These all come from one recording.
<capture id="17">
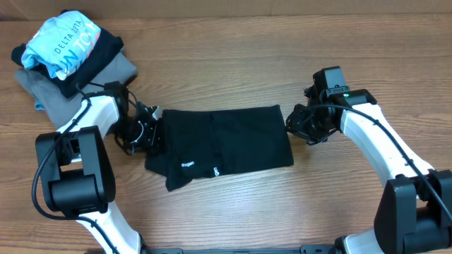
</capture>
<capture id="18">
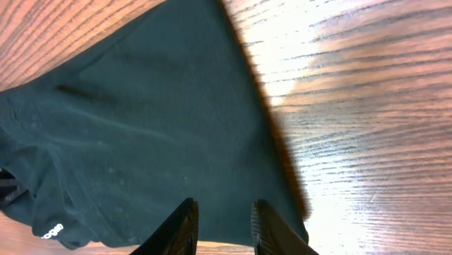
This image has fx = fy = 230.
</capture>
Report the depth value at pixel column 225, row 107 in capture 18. 16.3 centimeters
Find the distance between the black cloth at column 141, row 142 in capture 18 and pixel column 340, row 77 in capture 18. 16.7 centimeters
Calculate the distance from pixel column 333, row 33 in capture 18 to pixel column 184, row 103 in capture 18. 10.9 centimeters
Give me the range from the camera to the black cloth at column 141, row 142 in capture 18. 20.8 centimeters
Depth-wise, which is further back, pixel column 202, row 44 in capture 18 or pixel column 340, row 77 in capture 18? Pixel column 202, row 44 in capture 18
